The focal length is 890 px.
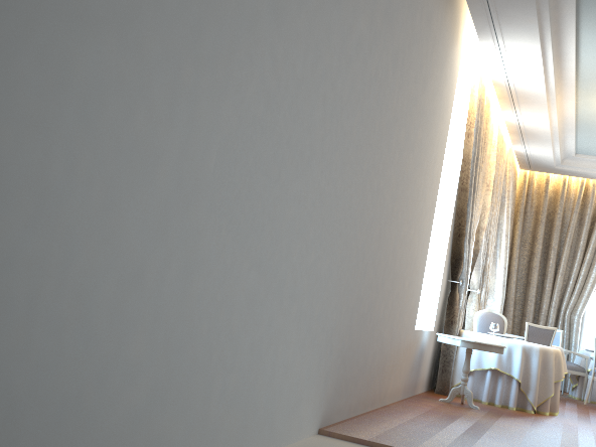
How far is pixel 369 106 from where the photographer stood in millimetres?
6647

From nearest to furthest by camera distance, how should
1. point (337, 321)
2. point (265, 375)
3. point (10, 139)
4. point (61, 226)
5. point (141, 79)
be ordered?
point (10, 139)
point (61, 226)
point (141, 79)
point (265, 375)
point (337, 321)

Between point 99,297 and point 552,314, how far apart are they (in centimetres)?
1469

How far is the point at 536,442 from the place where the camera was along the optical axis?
8.35m

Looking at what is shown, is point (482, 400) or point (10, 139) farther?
point (482, 400)

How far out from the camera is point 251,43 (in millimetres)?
4316

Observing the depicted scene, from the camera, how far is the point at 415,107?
8202 mm

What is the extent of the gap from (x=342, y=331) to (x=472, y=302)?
24.6 ft

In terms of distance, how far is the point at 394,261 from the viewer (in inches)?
329

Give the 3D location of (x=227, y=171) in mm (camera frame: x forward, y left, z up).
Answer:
(4295, 341, 250)

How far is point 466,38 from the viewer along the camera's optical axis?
34.0 ft

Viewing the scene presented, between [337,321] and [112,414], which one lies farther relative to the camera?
[337,321]

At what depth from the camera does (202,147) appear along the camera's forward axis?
399 centimetres

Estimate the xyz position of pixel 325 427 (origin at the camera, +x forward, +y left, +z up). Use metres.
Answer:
(6.83, -0.21, -1.53)

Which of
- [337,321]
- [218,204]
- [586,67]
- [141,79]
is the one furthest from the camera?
[586,67]

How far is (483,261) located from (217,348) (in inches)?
396

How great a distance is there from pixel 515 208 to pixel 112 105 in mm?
15246

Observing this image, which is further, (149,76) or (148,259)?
(148,259)

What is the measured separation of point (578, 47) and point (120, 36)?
8.21 m

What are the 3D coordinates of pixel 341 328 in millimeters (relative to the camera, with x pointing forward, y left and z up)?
(6884, -336, -800)

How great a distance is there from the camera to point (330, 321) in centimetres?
654

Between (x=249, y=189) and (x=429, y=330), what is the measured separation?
6.82m

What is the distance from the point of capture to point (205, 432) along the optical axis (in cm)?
459
